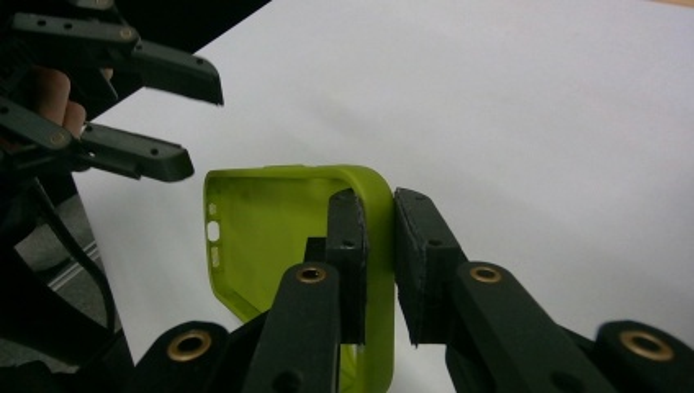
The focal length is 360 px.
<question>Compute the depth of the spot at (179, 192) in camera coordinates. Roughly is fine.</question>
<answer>roughly 337 mm</answer>
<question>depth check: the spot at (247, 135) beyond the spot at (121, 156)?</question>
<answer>yep</answer>
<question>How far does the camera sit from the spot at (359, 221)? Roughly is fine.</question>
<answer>roughly 89 mm</answer>
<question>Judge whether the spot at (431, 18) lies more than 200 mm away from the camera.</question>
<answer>yep</answer>
